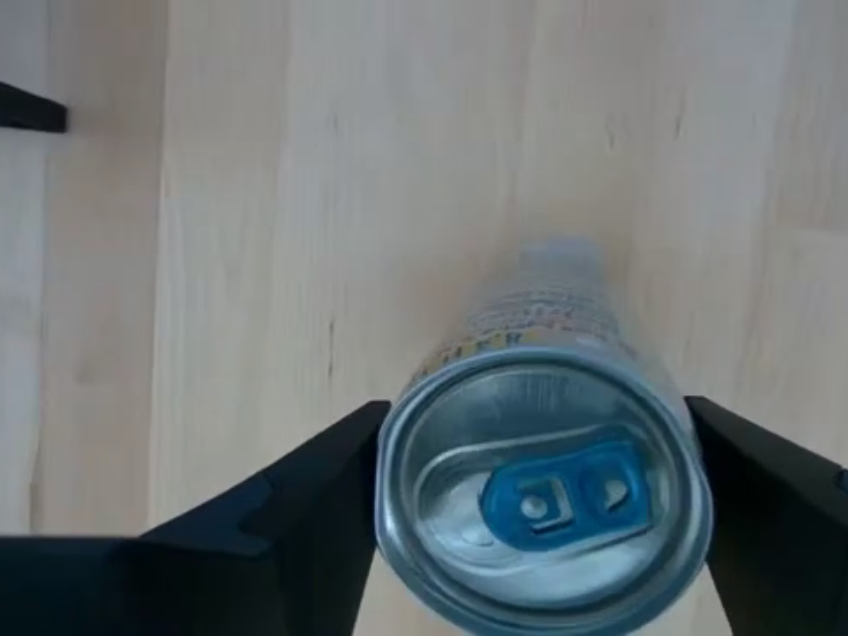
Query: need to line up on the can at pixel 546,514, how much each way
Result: right 0.3 cm, then down 0.5 cm
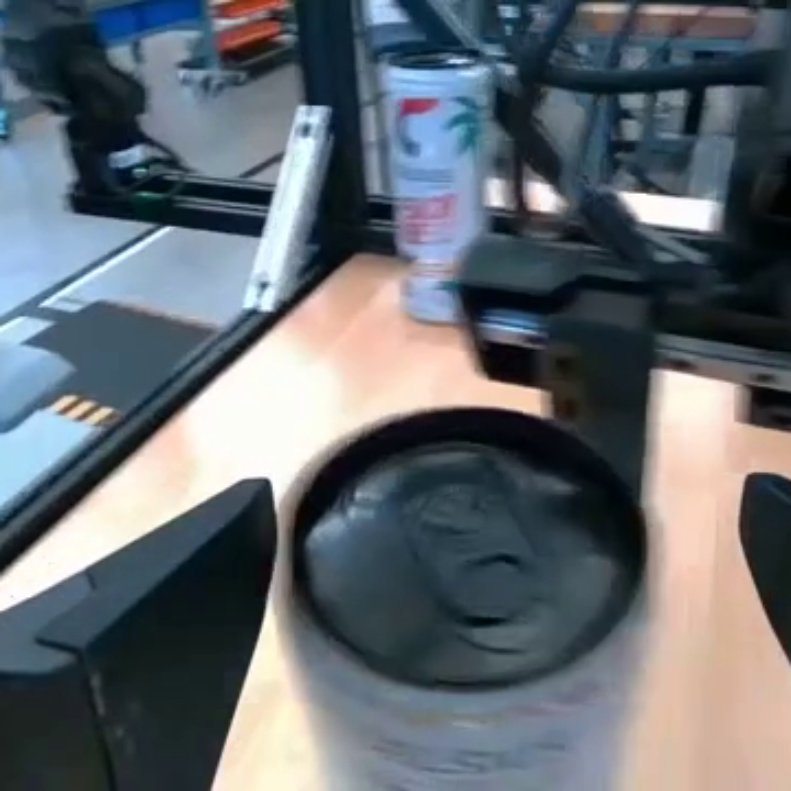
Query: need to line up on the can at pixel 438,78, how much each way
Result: left 0.8 cm, then up 7.9 cm
